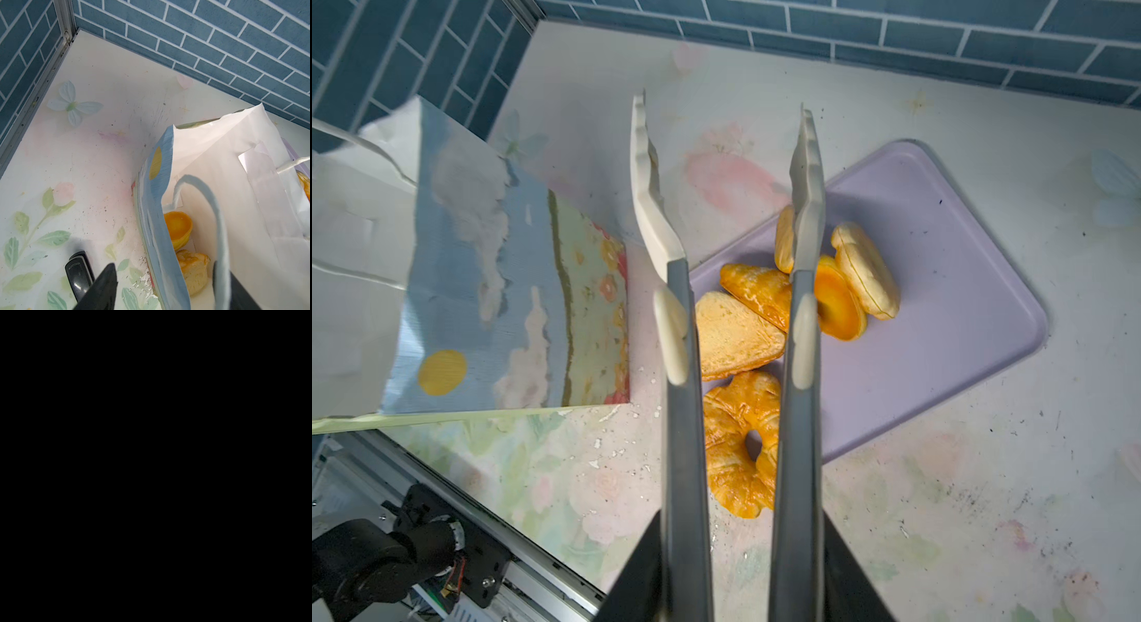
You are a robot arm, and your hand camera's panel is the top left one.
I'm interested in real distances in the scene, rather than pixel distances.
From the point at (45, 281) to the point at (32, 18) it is 50 centimeters.
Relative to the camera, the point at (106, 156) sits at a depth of 41 centimeters.
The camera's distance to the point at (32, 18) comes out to 42 centimeters.
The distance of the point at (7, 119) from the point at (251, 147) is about 47 centimeters.
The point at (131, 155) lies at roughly 42 centimeters from the camera.
